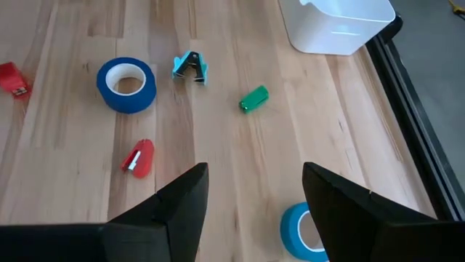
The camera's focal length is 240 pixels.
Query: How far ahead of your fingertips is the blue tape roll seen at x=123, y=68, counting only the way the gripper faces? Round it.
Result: About 19 cm along the axis.
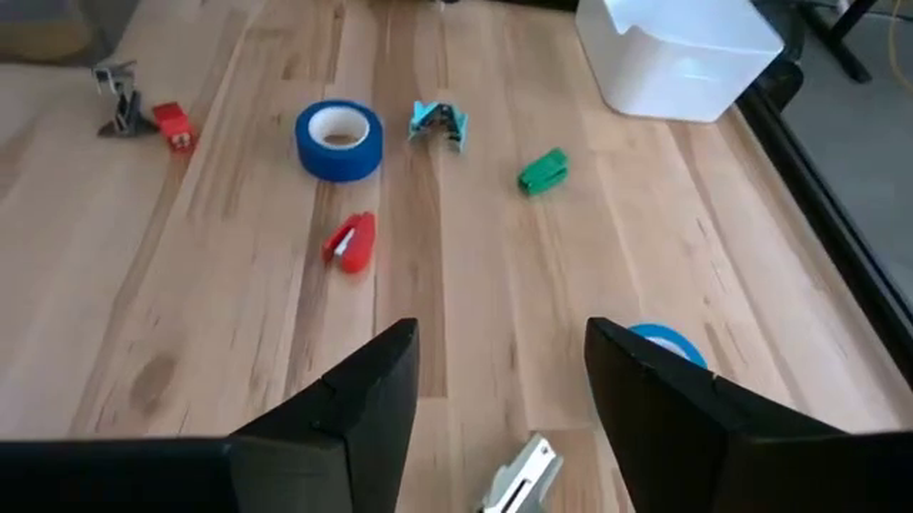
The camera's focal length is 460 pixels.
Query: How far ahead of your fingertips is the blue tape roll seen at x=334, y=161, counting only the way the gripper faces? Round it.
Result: About 22 cm along the axis.
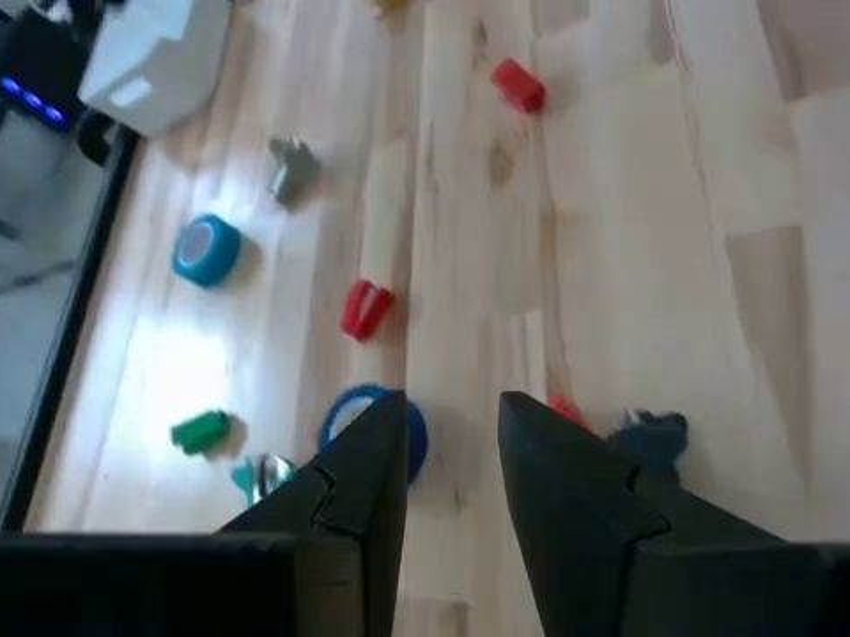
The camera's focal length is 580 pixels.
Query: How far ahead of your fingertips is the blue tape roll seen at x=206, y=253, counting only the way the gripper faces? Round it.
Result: About 38 cm along the axis.
